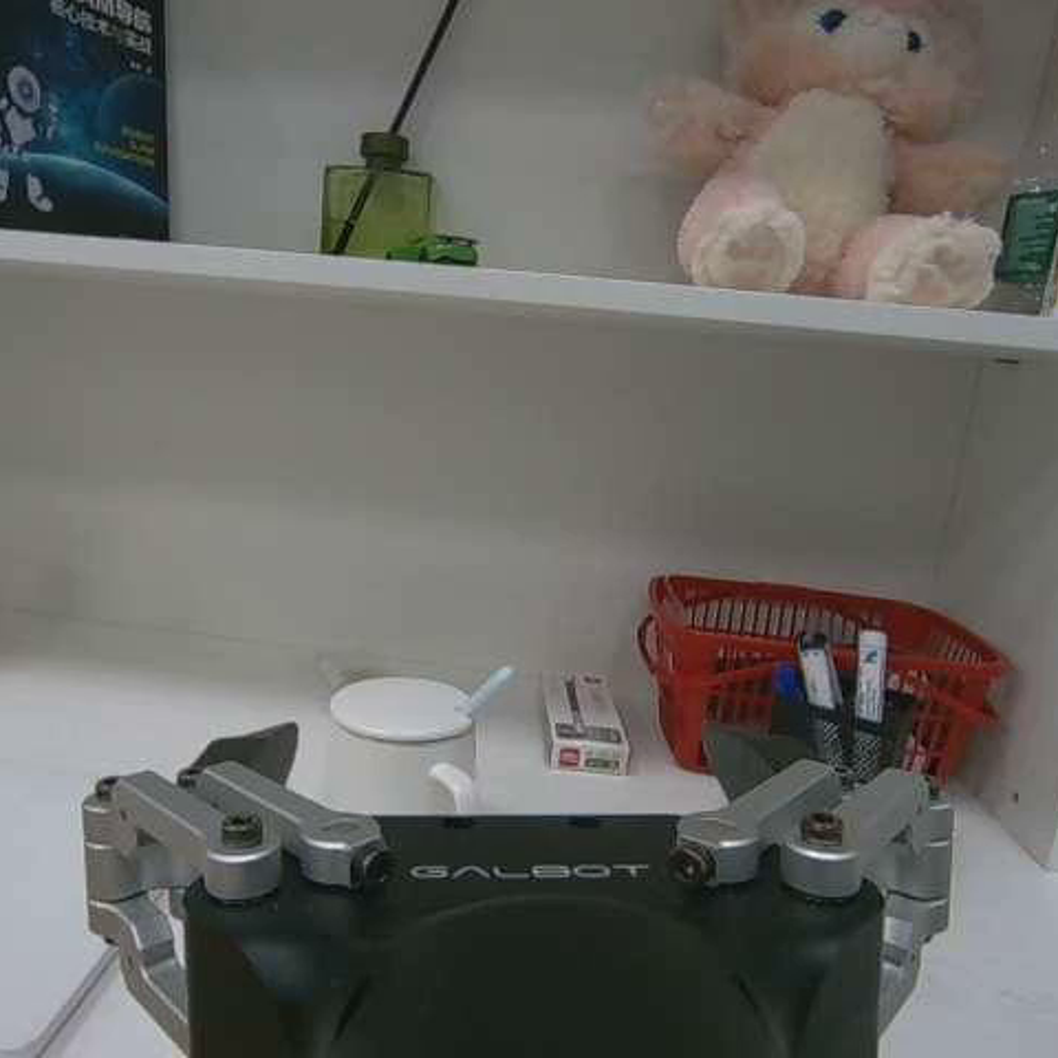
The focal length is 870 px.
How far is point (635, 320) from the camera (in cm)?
60.4
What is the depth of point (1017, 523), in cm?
64.5
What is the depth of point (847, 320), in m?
0.506
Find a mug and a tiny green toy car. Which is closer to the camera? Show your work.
Mug: pixel (400, 739), depth ≈ 45.9 cm
Tiny green toy car: pixel (435, 247), depth ≈ 56.1 cm
Depths: 45.9 < 56.1
Closer: mug
